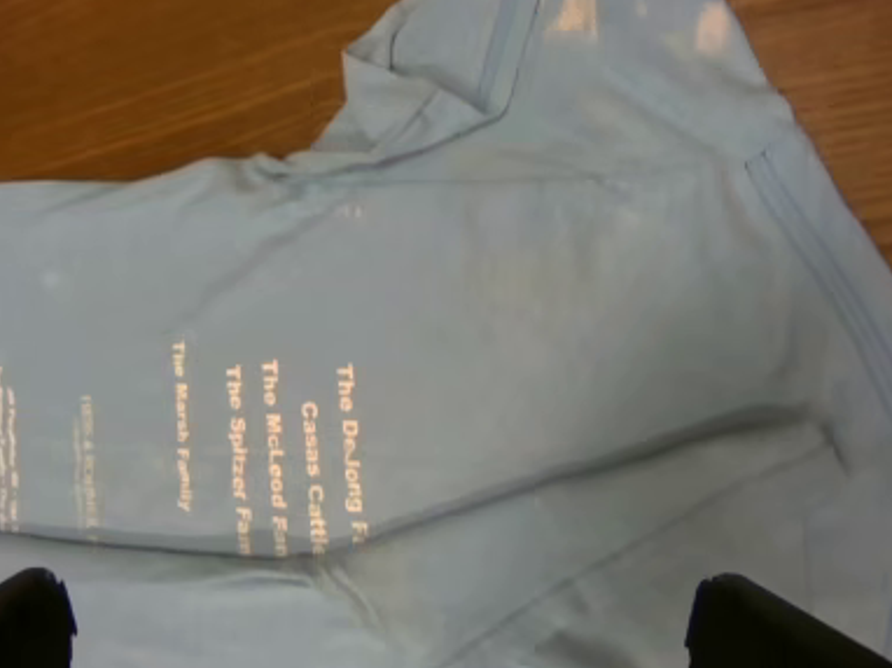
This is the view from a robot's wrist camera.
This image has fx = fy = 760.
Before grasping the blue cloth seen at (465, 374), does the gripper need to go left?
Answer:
no
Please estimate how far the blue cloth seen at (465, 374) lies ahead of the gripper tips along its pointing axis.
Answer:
Roughly 0.227 m.
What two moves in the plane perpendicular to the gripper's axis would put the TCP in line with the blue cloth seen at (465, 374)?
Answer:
Right: 0.037 m, then down: 0.084 m.
